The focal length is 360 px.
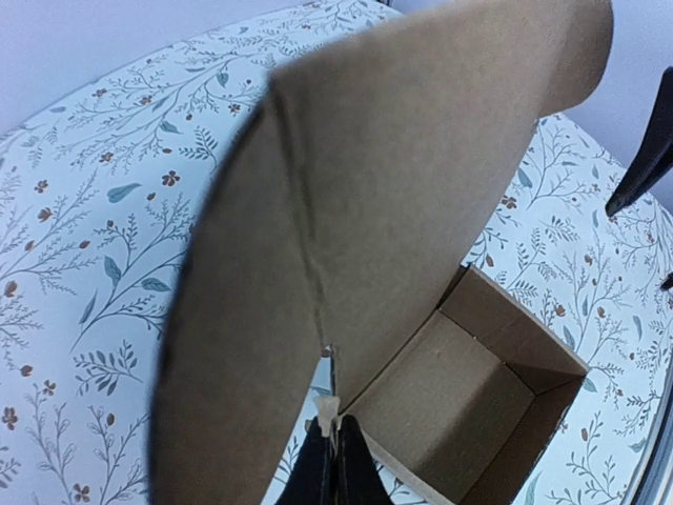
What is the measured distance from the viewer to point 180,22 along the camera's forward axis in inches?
15.31

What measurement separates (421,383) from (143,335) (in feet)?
0.617

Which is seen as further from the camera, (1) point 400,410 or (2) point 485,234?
(2) point 485,234

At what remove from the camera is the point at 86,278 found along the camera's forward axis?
0.748 feet

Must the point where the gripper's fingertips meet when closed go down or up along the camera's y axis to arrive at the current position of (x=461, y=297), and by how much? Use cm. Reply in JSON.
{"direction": "up", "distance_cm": 2.1}

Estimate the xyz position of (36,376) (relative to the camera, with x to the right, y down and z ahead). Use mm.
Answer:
(-212, 92, 183)

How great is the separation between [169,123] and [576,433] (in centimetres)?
45.8

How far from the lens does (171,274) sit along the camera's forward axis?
240 millimetres

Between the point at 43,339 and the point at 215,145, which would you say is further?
the point at 215,145

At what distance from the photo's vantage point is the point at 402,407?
0.209m

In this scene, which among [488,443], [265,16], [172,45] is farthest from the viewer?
[265,16]

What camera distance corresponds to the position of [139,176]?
28.2cm

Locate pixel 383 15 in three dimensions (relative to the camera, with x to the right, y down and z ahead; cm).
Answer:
(8.4, -39.2, 51.7)

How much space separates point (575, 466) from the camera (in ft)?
0.642

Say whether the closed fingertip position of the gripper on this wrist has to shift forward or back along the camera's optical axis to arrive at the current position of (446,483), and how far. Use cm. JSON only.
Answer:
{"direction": "forward", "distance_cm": 9.2}

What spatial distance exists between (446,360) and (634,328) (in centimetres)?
22.8

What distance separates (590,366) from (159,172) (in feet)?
1.352

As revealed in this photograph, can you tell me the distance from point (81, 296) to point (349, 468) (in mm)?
245

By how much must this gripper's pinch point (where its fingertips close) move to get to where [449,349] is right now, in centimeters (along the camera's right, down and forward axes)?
(7.9, 1.7, 13.6)

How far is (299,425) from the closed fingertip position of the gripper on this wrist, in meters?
0.125

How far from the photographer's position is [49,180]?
0.879 ft

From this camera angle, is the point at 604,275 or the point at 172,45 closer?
the point at 604,275

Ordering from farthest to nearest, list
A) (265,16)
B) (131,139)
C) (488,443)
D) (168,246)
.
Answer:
(265,16) → (131,139) → (168,246) → (488,443)

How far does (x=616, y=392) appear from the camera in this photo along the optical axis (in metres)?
0.229

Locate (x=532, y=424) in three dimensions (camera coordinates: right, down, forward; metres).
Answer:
(0.125, 0.111, 0.183)

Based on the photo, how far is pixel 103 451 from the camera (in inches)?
6.69

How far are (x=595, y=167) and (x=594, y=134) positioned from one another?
125 mm
